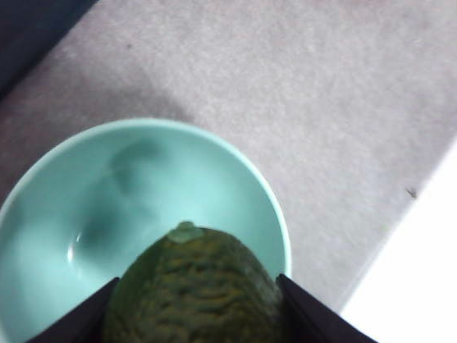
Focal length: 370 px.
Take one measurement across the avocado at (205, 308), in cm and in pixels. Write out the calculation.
Actual span: about 4.7 cm
Edges: (107, 308), (285, 308)
Span in pixels = 285 - 107 = 178 px
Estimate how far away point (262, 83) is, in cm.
21.4
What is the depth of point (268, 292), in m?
0.098
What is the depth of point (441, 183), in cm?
24.8
